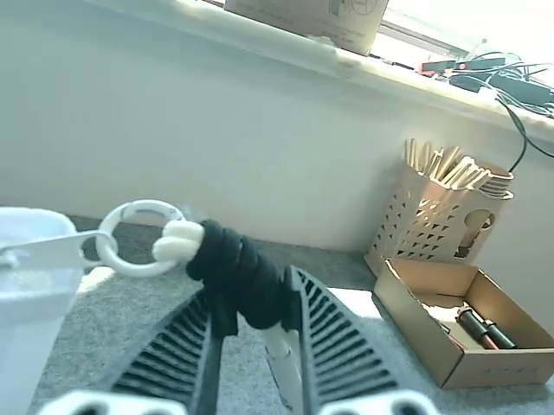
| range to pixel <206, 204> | 500 millimetres. |
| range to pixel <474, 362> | 373 millimetres. |
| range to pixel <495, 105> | 525 millimetres. |
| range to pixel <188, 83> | 426 millimetres. |
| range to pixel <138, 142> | 443 millimetres. |
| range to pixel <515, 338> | 488 millimetres. |
